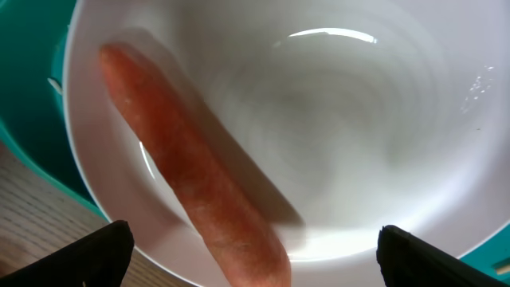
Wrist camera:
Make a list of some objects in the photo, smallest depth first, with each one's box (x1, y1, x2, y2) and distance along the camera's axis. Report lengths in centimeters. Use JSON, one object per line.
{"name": "teal plastic container", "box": [0, 0, 510, 284], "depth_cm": 8.7}
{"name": "orange carrot", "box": [100, 44, 291, 287], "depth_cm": 10.7}
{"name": "white bowl", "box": [64, 0, 510, 286], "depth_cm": 11.2}

